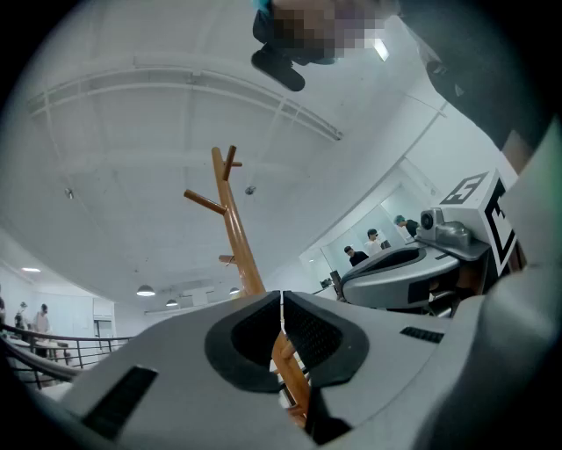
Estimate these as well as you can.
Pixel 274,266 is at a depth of 467 cm.
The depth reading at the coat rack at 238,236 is 23 cm.
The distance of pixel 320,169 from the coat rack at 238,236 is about 308 cm.
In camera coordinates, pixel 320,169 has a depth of 283 cm.
